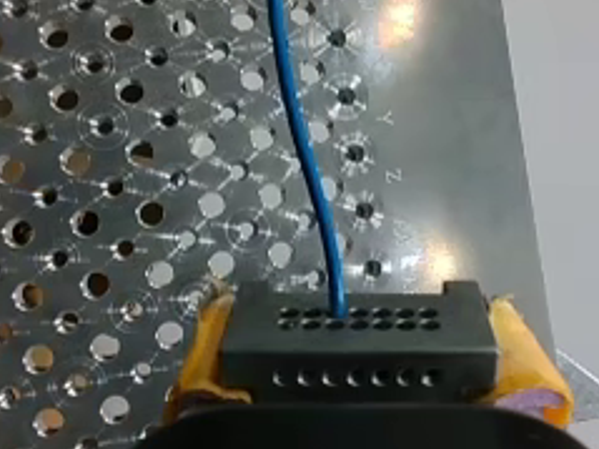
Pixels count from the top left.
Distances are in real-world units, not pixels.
<question>How distant is the spot at column 98, row 8 from the spot at column 139, row 347?</question>
<answer>10.9 cm</answer>
<question>From this vantage point, how far off is the spot at column 532, row 199?</question>
<answer>28.2 cm</answer>
<question>If you stretched a string from the spot at column 432, row 101 straight to the spot at column 532, row 199, how long would it be?</question>
<answer>5.7 cm</answer>
<question>Estimate the distance that separates the spot at column 216, row 96 and the spot at column 174, row 164.</question>
<answer>2.6 cm</answer>
